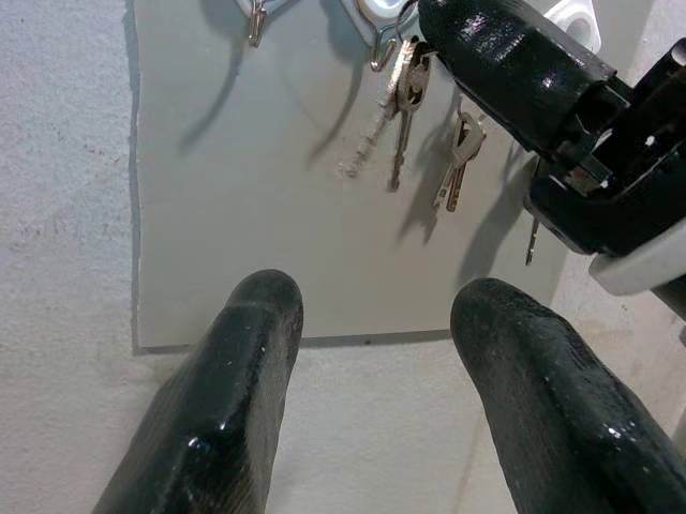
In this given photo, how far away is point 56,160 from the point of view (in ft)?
0.605

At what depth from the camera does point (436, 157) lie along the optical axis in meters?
0.242

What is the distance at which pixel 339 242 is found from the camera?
242mm

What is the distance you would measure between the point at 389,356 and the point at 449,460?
0.140 m

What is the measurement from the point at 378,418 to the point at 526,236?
16.4 cm

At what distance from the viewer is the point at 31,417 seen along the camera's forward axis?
0.747ft

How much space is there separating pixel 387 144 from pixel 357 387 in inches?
6.44

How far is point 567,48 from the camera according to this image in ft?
0.380

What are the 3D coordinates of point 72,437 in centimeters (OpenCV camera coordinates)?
(-15.0, 9.8, 24.0)

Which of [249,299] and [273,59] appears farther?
[273,59]

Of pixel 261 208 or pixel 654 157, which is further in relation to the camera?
pixel 261 208

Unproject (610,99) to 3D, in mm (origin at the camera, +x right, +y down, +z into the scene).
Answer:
(68, -41, 112)

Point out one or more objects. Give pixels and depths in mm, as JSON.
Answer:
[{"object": "silver key", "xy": [459, 159], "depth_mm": 246}]

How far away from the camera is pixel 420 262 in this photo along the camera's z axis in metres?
0.268

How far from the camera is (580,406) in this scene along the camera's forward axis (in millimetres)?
59

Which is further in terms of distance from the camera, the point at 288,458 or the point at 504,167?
the point at 288,458

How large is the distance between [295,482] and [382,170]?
229 millimetres

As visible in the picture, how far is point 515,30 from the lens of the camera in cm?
11.8
